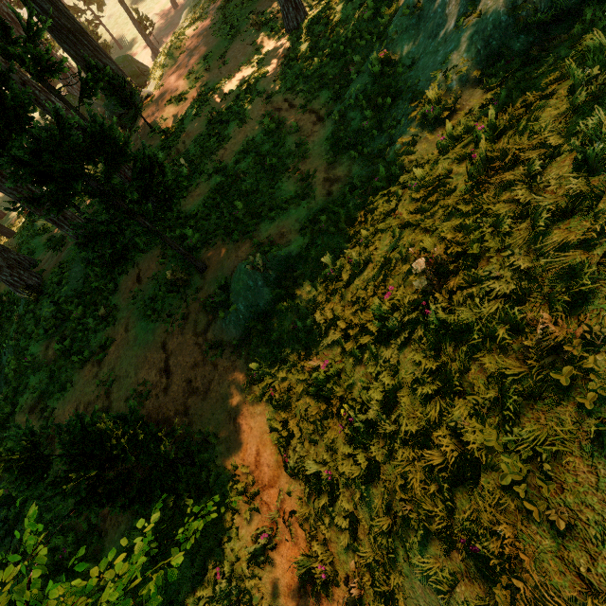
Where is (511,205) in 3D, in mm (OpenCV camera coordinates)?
(2311, -1074, 3354)

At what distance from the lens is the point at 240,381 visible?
722 centimetres

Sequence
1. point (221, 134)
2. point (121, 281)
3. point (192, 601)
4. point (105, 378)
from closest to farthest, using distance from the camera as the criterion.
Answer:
point (192, 601) < point (105, 378) < point (121, 281) < point (221, 134)

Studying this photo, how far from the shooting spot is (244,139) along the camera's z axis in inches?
489

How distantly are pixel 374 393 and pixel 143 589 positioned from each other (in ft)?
10.6

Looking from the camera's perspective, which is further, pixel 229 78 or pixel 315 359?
pixel 229 78

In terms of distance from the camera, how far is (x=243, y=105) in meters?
13.8

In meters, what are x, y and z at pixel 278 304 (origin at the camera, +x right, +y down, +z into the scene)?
(-0.59, 0.03, 7.36)

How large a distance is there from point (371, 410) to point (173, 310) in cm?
710

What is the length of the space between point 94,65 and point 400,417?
2060 centimetres

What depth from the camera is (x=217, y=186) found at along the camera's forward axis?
1153 centimetres

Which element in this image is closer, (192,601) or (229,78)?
(192,601)

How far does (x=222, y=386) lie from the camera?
292 inches

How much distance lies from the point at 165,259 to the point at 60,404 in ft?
18.0

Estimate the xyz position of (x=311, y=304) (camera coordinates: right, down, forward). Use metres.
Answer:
(0.20, 0.03, 6.80)

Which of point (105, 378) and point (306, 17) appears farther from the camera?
point (306, 17)

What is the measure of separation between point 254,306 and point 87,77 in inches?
610

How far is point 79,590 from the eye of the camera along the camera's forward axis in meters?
2.16

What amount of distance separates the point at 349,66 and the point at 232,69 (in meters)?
9.44

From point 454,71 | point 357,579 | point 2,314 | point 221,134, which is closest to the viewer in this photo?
point 357,579

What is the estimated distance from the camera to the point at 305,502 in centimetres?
535

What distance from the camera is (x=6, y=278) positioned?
11875 mm

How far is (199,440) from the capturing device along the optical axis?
22.9 feet
